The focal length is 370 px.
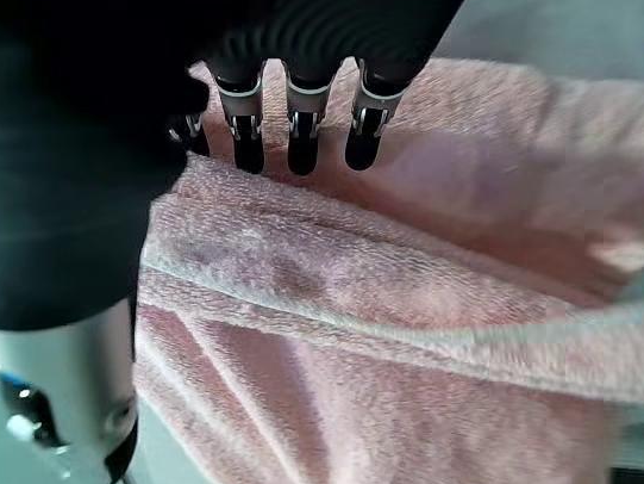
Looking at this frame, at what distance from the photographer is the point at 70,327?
0.226 feet

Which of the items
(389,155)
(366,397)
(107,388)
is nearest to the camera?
(107,388)

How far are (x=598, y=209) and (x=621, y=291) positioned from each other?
3.9 cm

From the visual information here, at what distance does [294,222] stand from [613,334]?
0.432 ft

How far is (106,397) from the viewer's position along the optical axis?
9.5 cm

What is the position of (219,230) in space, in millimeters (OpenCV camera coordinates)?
(-42, -5, 148)

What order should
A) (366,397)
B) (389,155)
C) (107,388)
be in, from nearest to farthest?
(107,388)
(366,397)
(389,155)

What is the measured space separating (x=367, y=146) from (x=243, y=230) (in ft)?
0.192

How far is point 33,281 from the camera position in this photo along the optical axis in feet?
0.194

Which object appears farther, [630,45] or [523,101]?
[630,45]

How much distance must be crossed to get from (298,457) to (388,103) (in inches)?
6.48

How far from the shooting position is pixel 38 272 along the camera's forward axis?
58 mm

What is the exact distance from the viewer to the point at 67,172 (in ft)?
0.160

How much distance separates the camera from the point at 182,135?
0.137 meters

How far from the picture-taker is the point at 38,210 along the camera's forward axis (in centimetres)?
5.1

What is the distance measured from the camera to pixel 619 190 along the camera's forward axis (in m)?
0.183

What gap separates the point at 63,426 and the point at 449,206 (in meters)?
0.176

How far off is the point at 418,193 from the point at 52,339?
16.3 cm

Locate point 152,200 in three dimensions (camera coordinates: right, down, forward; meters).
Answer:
(-0.030, -0.007, 0.065)

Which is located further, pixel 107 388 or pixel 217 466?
pixel 217 466

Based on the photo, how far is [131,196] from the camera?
0.058 m

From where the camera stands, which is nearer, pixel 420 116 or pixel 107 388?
pixel 107 388

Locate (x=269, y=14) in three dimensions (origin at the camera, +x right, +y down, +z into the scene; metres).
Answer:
(-0.009, -0.040, 0.067)
